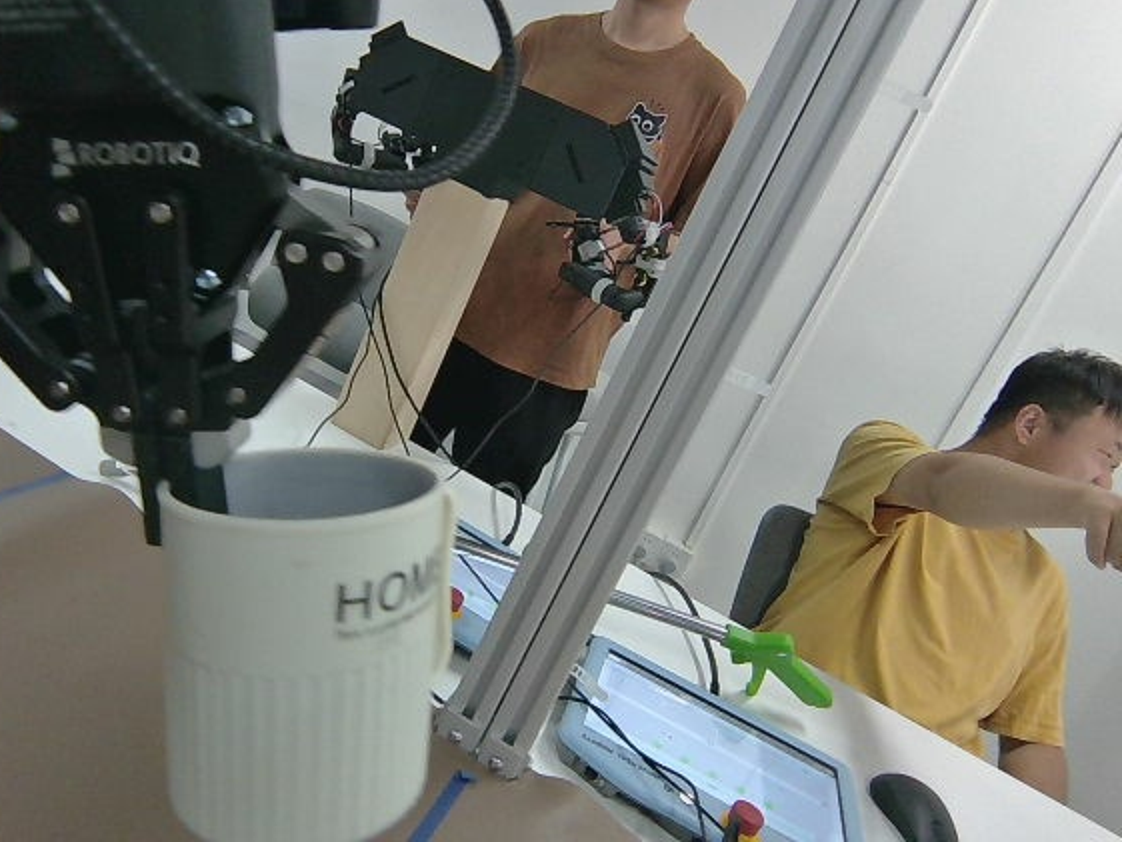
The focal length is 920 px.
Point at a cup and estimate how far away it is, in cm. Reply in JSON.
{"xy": [307, 593], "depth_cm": 26.1}
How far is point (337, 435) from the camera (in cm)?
131.8
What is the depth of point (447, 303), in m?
1.296
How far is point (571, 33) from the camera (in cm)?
170.7
